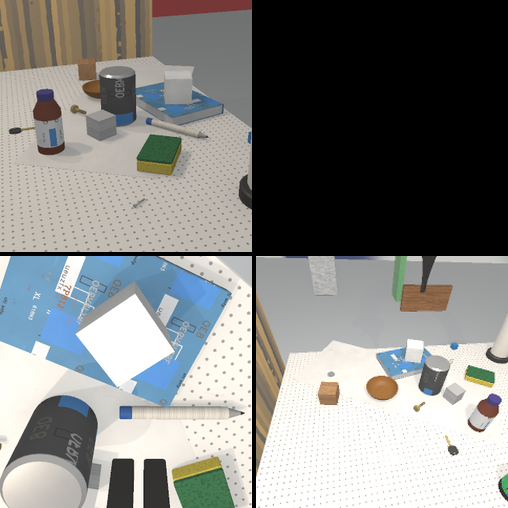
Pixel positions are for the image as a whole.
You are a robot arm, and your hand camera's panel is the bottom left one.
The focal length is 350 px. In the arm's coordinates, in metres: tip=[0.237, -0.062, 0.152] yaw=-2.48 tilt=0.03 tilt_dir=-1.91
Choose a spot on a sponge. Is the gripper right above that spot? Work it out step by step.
Sponge: pixel (203, 489)
Spot straight below the gripper: (134, 322)
Gap right in the image ~ 0.082 m
Gap up in the image ~ -0.214 m
Image right, in the arm's axes = (cos(yaw), sin(yaw)) = (cos(-2.48), sin(-2.48)) = (-0.789, -0.614)
Image up, in the arm's axes = (-sin(yaw), cos(yaw)) = (0.614, -0.789)
Move = gap right * image right + gap up * image up = 0.082 * (-0.789, -0.614) + (-0.214) * (0.614, -0.789) = (-0.196, 0.118) m
New position = tip + move = (0.237, -0.062) + (-0.196, 0.118) = (0.041, 0.056) m
Distance to move = sqrt((-0.196)**2 + 0.118**2) = 0.229 m
Lined up (within 0.02 m)? 0.229 >= 0.02, so no
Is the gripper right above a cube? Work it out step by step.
Cube: pixel (125, 335)
Spot straight below the gripper: (134, 322)
Gap right in the image ~ -0.008 m
Gap up in the image ~ -0.010 m
Image right, in the arm's axes = (cos(yaw), sin(yaw)) = (cos(-2.48), sin(-2.48)) = (-0.789, -0.614)
Image up, in the arm's axes = (-sin(yaw), cos(yaw)) = (0.614, -0.789)
Move = gap right * image right + gap up * image up = -0.008 * (-0.789, -0.614) + (-0.010) * (0.614, -0.789) = (0.000, 0.013) m
New position = tip + move = (0.237, -0.062) + (0.000, 0.013) = (0.237, -0.049) m
Distance to move = sqrt(0.000**2 + 0.013**2) = 0.013 m
Lined up (within 0.02 m)? 0.013 < 0.02, so yes
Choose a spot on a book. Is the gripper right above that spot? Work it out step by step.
Book: pixel (84, 277)
Spot straight below the gripper: (134, 322)
Gap right in the image ~ -0.045 m
Gap up in the image ~ 0.026 m
Image right, in the arm's axes = (cos(yaw), sin(yaw)) = (cos(-2.48), sin(-2.48)) = (-0.789, -0.614)
Image up, in the arm's axes = (-sin(yaw), cos(yaw)) = (0.614, -0.789)
Move = gap right * image right + gap up * image up = -0.045 * (-0.789, -0.614) + 0.026 * (0.614, -0.789) = (0.051, 0.007) m
New position = tip + move = (0.237, -0.062) + (0.051, 0.007) = (0.288, -0.055) m
Distance to move = sqrt(0.051**2 + 0.007**2) = 0.051 m
Lined up (within 0.02 m)? 0.051 >= 0.02, so no
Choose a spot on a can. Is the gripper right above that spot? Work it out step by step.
Can: pixel (52, 460)
Spot straight below the gripper: (134, 322)
Gap right in the image ~ -0.067 m
Gap up in the image ~ -0.107 m
Image right, in the arm's axes = (cos(yaw), sin(yaw)) = (cos(-2.48), sin(-2.48)) = (-0.789, -0.614)
Image up, in the arm's axes = (-sin(yaw), cos(yaw)) = (0.614, -0.789)
Move = gap right * image right + gap up * image up = -0.067 * (-0.789, -0.614) + (-0.107) * (0.614, -0.789) = (-0.013, 0.126) m
New position = tip + move = (0.237, -0.062) + (-0.013, 0.126) = (0.224, 0.064) m
Distance to move = sqrt((-0.013)**2 + 0.126**2) = 0.127 m
Lined up (within 0.02 m)? 0.127 >= 0.02, so no
